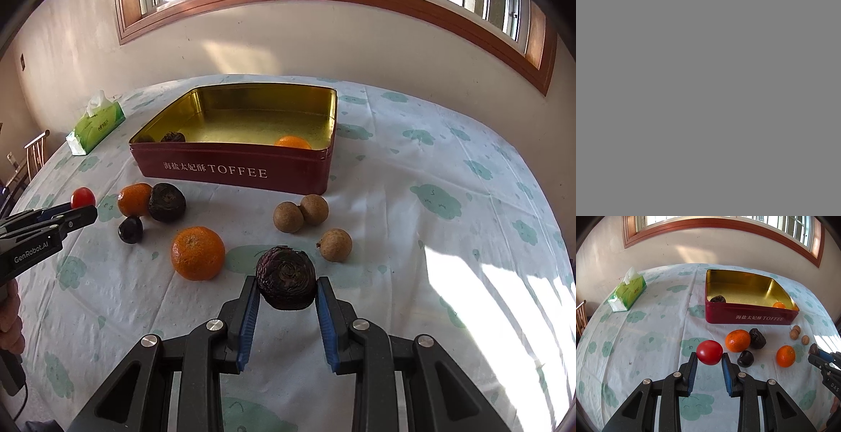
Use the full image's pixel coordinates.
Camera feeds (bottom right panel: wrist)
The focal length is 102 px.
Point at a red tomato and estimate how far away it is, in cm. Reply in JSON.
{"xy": [709, 355], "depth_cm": 10.5}
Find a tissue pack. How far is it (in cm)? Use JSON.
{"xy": [627, 291], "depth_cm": 21.9}
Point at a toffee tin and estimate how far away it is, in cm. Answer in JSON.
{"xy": [750, 318], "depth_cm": 19.4}
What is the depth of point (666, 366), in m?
0.150
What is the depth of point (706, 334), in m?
0.190
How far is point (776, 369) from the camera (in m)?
0.144
